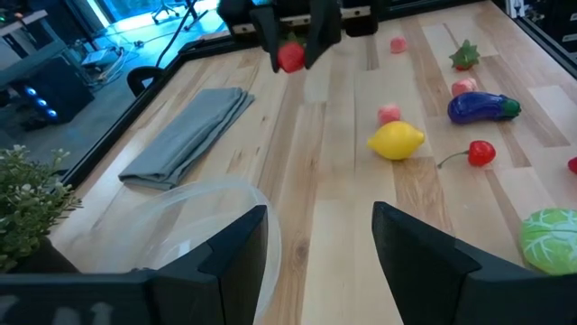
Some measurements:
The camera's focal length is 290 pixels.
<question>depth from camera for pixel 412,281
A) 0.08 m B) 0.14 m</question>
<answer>A</answer>
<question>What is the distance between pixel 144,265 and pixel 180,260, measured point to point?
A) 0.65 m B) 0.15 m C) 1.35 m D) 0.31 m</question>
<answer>D</answer>
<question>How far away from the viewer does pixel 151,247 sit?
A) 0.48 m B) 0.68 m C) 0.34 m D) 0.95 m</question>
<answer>C</answer>
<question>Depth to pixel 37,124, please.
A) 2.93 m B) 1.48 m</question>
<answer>A</answer>
